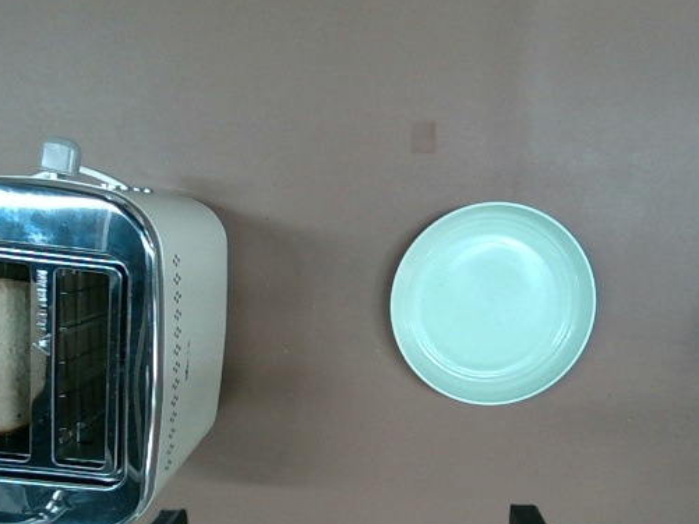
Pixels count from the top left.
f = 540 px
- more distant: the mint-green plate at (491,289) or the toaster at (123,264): the mint-green plate
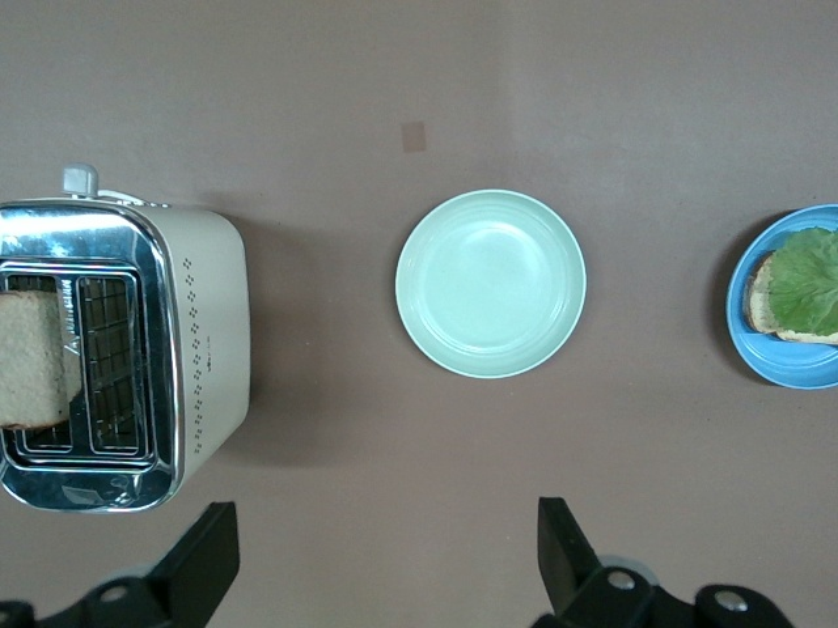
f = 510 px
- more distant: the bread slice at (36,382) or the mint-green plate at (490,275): the mint-green plate
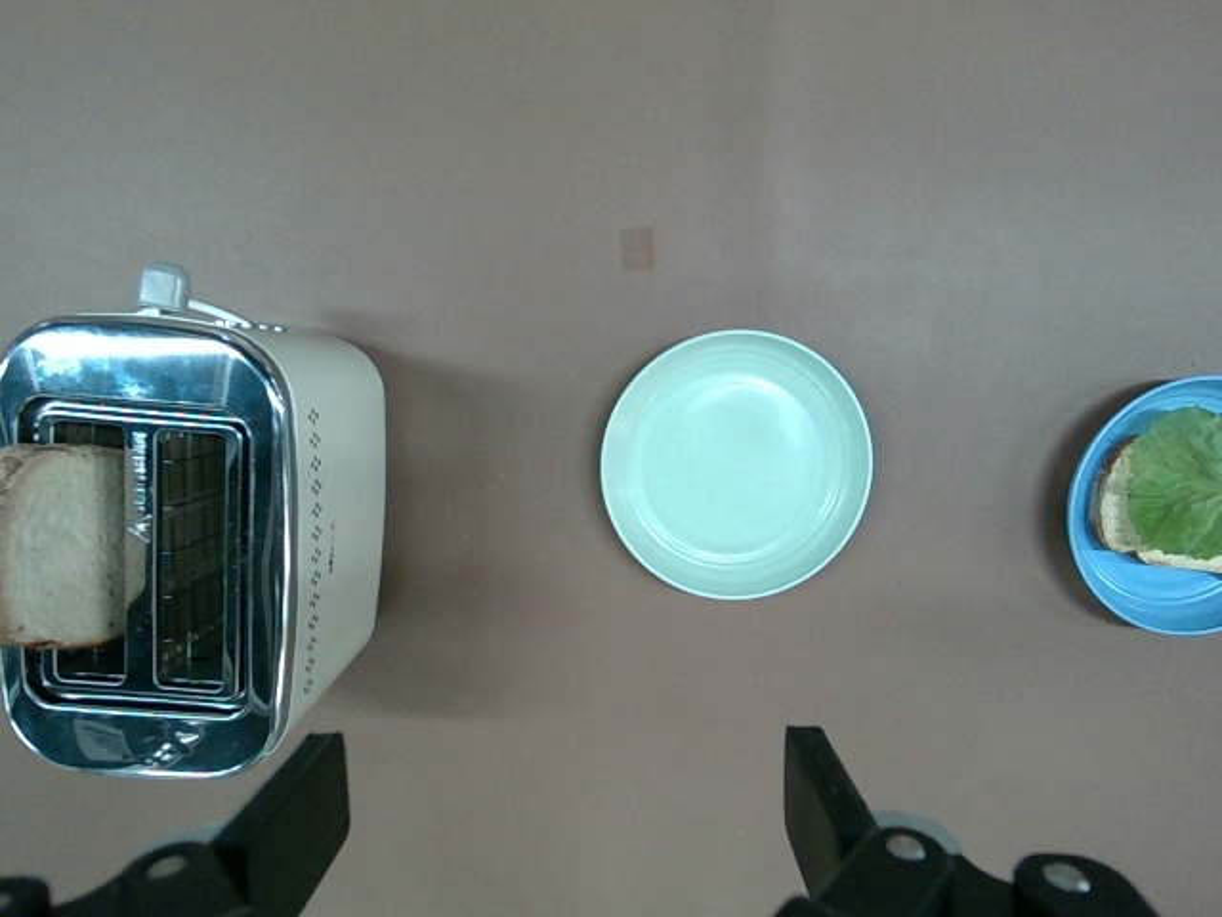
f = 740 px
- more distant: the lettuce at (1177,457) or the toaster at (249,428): the lettuce
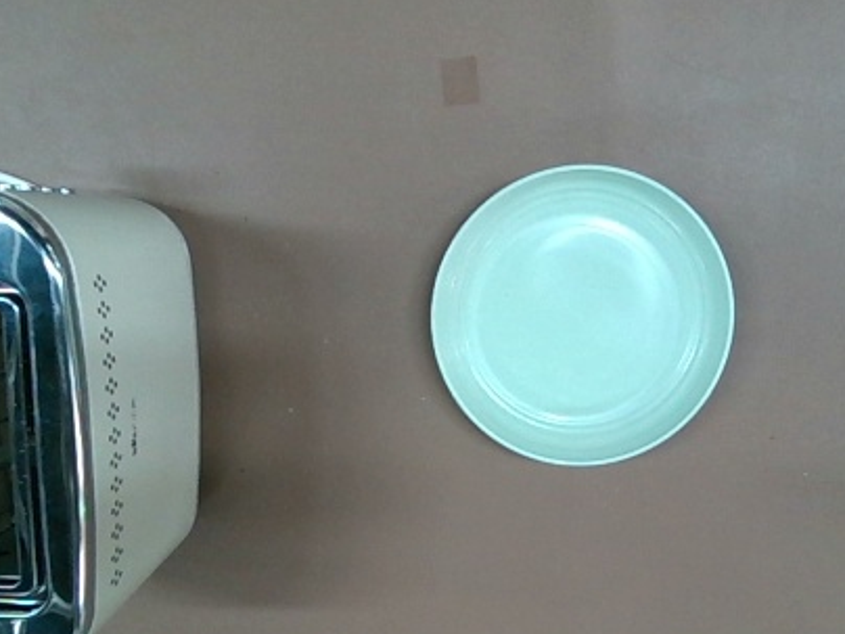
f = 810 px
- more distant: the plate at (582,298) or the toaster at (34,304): the plate
